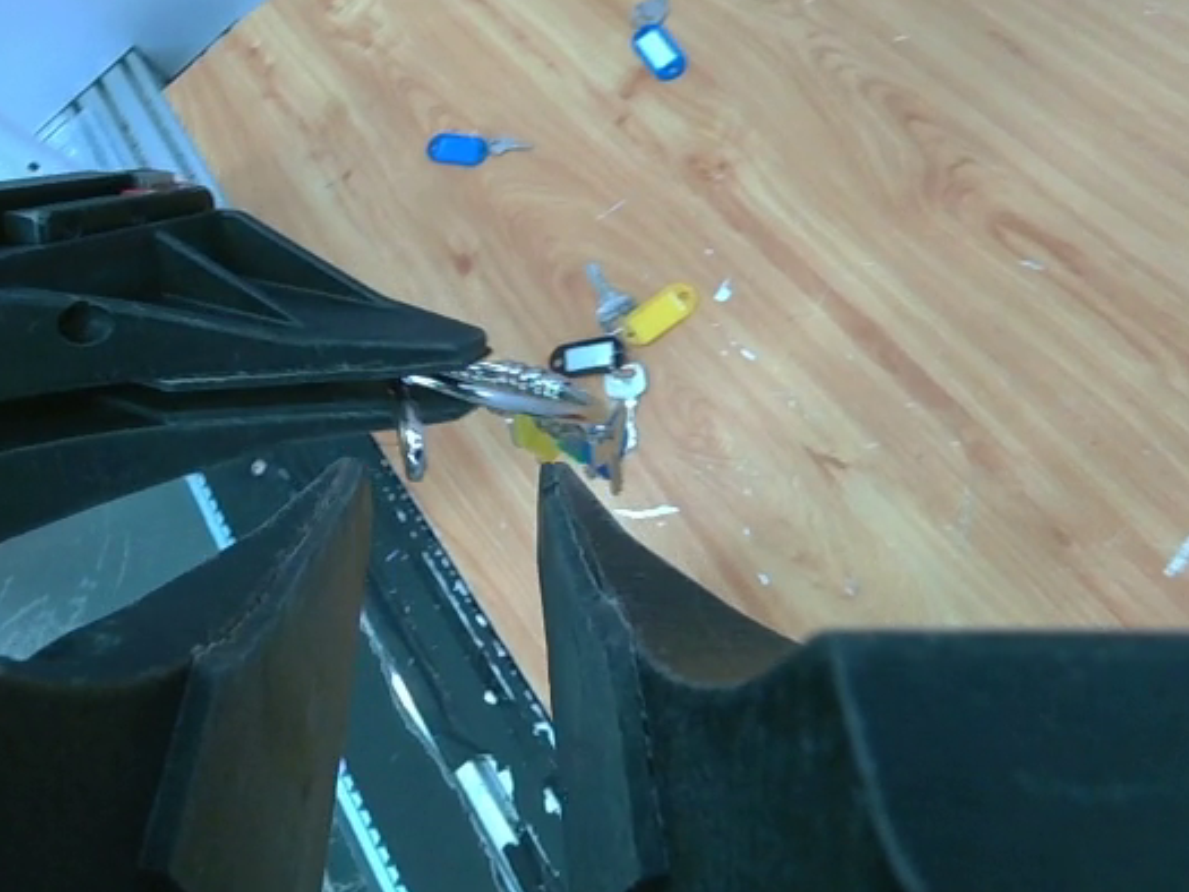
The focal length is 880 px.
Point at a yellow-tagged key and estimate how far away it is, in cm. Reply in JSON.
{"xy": [669, 306], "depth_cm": 52.7}
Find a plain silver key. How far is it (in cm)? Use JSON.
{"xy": [648, 12], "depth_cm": 60.7}
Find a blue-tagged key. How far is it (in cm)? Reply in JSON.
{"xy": [454, 148], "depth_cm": 62.7}
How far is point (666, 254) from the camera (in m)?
0.54
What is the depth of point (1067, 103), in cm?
48.4
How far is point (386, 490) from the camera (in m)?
0.56
